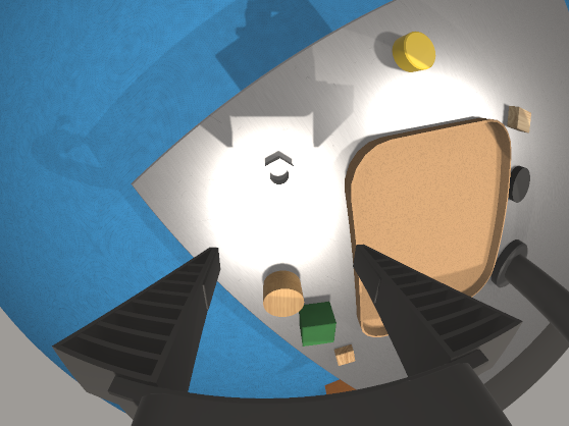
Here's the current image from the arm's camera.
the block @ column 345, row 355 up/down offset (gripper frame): down: 25.0 cm
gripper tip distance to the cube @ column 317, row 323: 17.5 cm
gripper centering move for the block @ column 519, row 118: right: 30.7 cm, up: 9.8 cm
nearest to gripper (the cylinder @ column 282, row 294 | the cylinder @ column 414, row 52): the cylinder @ column 282, row 294
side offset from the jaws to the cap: right: 34.3 cm
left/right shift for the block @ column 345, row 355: right: 10.0 cm
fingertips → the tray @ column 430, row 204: 20.8 cm
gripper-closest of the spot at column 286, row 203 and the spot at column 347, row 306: the spot at column 286, row 203
